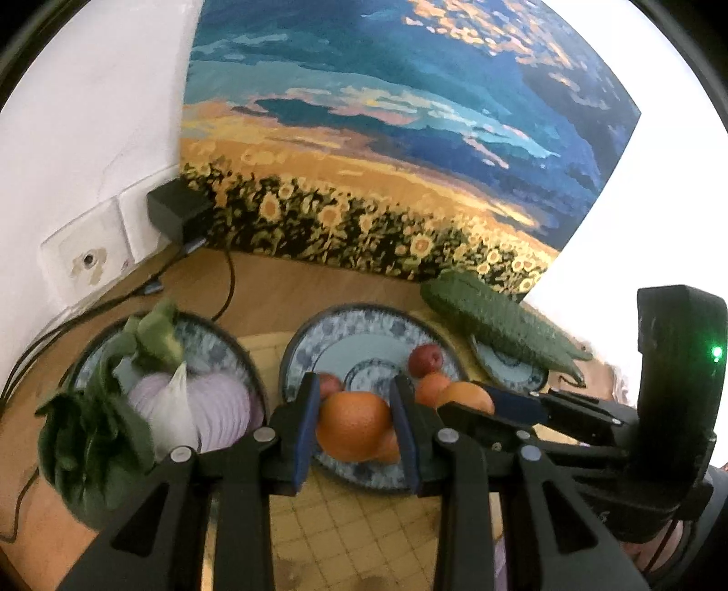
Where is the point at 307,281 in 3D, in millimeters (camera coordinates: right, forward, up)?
(-49, 306, 32)

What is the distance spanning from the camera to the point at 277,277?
0.296 metres

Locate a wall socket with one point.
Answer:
[87, 259]

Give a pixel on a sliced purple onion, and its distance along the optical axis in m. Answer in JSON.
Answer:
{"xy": [214, 409], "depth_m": 0.141}

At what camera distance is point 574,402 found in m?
0.133

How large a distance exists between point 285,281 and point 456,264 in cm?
21.3

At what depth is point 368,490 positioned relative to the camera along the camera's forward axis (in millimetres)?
164

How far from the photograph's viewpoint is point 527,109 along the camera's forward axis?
0.180 meters

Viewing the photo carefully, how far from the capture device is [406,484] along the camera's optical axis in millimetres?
177

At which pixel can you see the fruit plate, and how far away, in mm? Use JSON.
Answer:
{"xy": [360, 321], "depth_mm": 269}

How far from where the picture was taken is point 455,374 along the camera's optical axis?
0.257 meters

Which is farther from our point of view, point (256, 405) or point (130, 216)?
point (130, 216)

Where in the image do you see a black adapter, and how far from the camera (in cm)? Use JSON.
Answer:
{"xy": [175, 214], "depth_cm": 19.7}

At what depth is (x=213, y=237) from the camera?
28.4 cm

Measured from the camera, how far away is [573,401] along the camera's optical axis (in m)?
0.133

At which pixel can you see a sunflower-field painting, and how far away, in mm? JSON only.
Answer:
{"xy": [387, 150], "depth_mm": 228}

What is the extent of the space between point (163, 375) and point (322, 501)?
141 mm

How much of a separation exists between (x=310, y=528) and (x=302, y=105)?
33.4cm

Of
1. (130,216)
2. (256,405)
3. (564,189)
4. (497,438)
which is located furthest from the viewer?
(564,189)

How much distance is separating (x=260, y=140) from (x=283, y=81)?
0.061 metres

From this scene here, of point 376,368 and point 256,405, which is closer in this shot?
point 256,405

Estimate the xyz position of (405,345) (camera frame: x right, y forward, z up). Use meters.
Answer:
(0.053, 0.273, -0.036)
